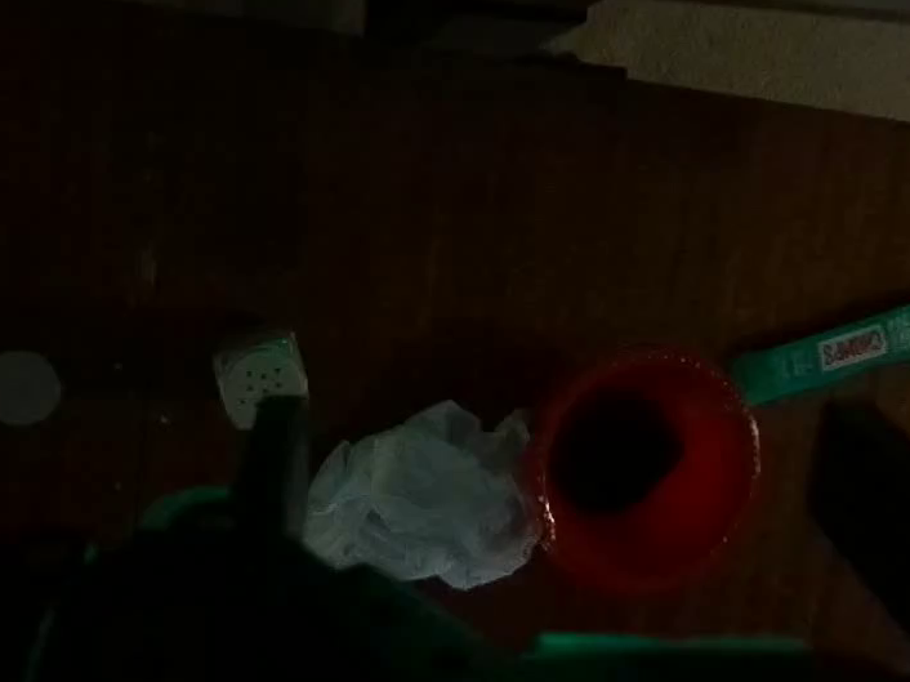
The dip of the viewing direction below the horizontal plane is 74 degrees.
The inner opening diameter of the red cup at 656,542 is 134 mm.
